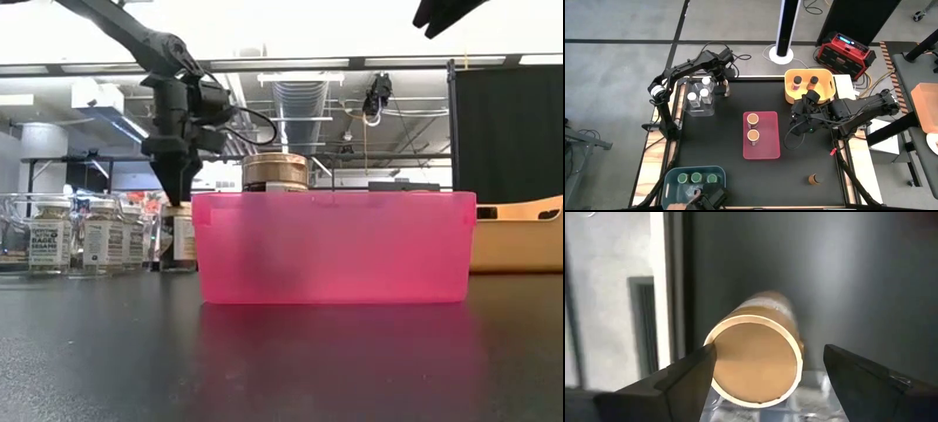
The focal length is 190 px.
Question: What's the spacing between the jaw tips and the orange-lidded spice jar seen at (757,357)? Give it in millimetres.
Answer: Approximately 10 mm.

